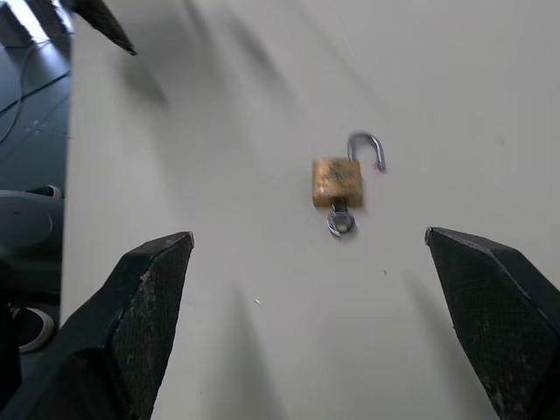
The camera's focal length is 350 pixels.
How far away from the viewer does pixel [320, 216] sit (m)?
0.169 m
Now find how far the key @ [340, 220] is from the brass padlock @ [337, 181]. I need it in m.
0.019 m
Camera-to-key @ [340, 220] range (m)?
0.166 m
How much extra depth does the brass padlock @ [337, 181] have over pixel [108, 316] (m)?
0.109 m
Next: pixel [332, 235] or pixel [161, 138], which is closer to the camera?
pixel [332, 235]
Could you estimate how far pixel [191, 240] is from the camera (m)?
0.101 m
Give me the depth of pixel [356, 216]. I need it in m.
0.168 m
